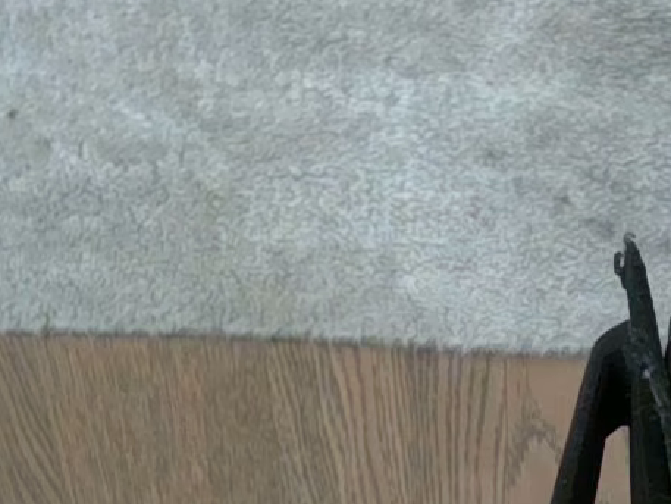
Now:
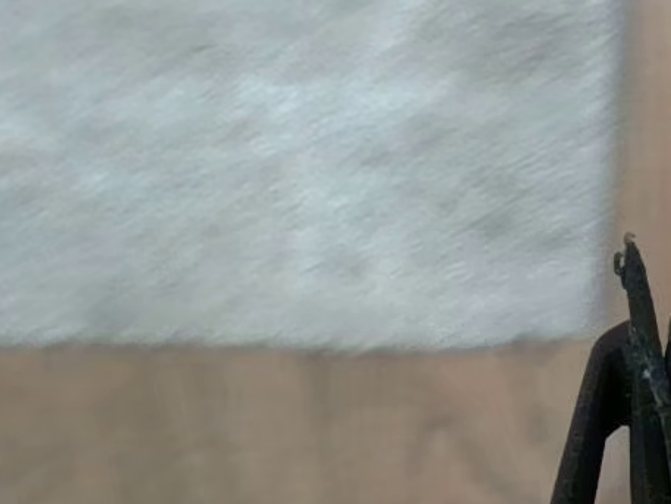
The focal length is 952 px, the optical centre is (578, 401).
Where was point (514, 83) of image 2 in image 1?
[635, 81]
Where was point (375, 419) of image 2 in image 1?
[474, 425]
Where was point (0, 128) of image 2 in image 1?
[137, 116]
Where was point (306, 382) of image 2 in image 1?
[408, 383]
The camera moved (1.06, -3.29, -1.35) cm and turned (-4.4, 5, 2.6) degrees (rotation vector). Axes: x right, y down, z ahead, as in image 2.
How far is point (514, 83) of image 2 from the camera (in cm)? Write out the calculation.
In image 1: (635, 81)
Lens distortion: small
Without the rotation = (635, 81) rotated by (4.4, -5, -2.6) degrees = (536, -3)
Disparity in y = -3 - 83 = -86 px
Pixels from centre = -3 - 401 = -404 px
Depth = (focal length * move down - pixels from centre * move ahead) / disparity = (952 * (-3.29) - (-404) * (-1.35)) / (-86) = (-3132.08 - 545.4) / (-86) = -3677.48 / (-86) = 42.8 cm
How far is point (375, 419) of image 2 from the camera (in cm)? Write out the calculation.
In image 1: (474, 425)
Lens distortion: small
Without the rotation = (474, 425) rotated by (4.4, -5, -2.6) degrees = (388, 358)
Disparity in y = 358 - 419 = -61 px
Pixels from centre = 358 - 401 = -43 px
Depth = (focal length * move down - pixels from centre * move ahead) / disparity = (952 * (-3.29) - (-43) * (-1.35)) / (-61) = (-3132.08 - 58.05) / (-61) = -3190.13 / (-61) = 52.3 cm
